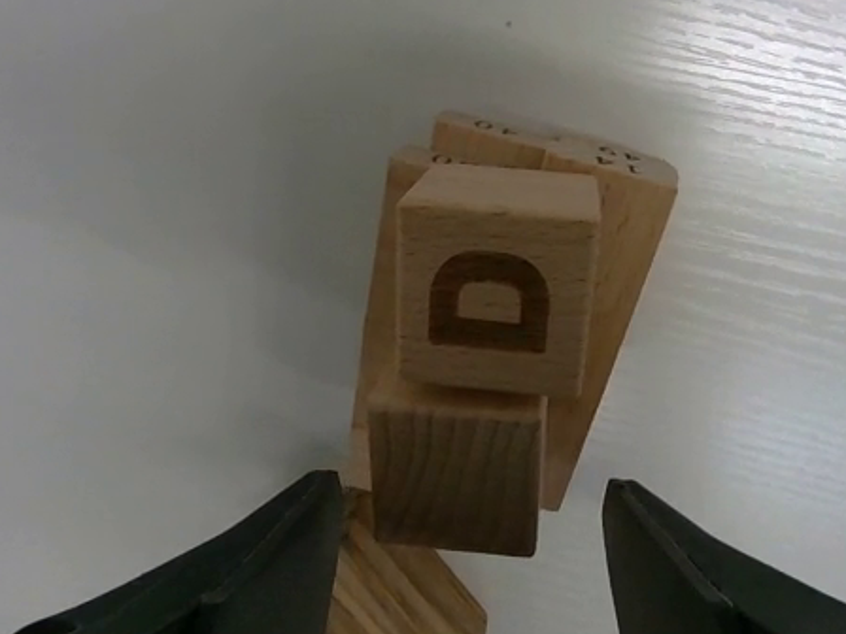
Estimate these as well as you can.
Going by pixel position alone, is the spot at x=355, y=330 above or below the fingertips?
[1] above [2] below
1
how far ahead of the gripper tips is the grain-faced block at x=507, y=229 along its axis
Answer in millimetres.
5 mm.
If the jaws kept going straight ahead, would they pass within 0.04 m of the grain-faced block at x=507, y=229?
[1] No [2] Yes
1
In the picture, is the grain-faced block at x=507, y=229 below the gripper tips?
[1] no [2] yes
1
